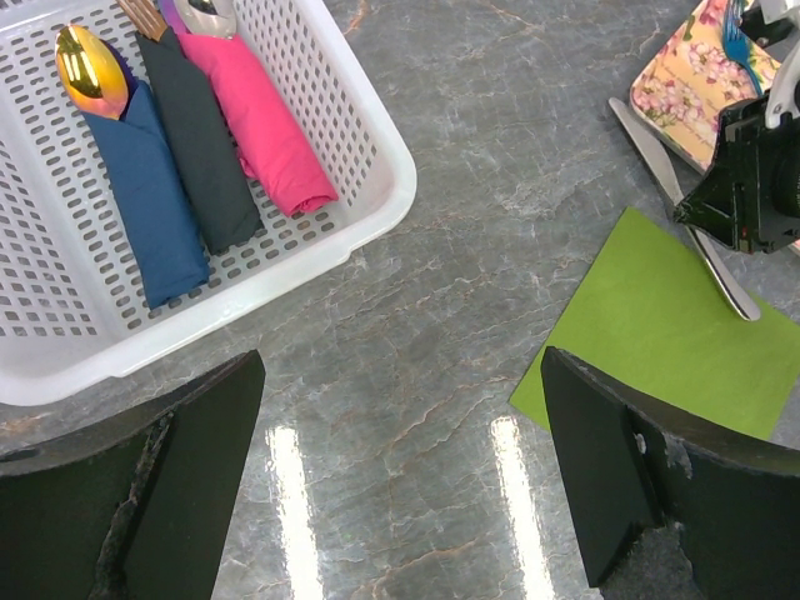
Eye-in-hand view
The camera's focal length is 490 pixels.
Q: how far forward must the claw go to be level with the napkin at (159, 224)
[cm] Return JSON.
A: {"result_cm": 18.2}
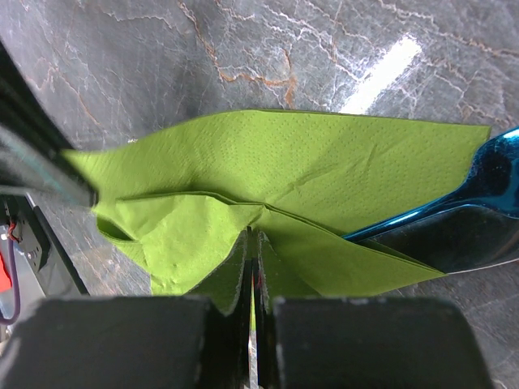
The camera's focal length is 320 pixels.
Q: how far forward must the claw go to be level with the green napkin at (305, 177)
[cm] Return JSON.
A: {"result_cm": 0.6}
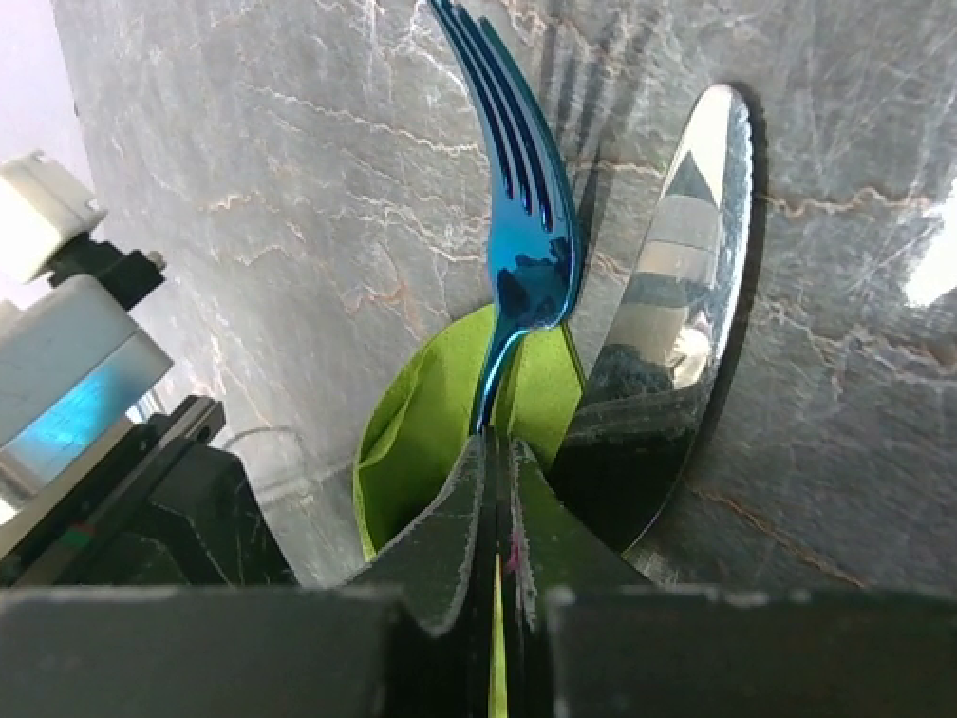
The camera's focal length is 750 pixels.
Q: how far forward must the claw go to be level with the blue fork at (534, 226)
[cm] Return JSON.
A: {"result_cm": 1.2}
